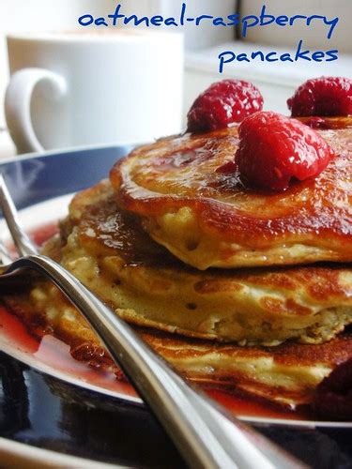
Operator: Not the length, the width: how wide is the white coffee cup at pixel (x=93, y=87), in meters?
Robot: Best guess: 0.070 m.
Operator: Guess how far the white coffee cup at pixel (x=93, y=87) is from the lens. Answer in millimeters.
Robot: Approximately 596 mm.
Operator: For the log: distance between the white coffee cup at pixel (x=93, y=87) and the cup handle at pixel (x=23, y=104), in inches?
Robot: About 1.8 in apart.
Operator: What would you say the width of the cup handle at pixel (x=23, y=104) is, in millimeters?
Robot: Looks like 33 mm.
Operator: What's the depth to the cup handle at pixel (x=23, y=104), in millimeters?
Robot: The depth is 588 mm.
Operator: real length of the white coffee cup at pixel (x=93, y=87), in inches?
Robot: I'd put the white coffee cup at pixel (x=93, y=87) at 4.5 in.
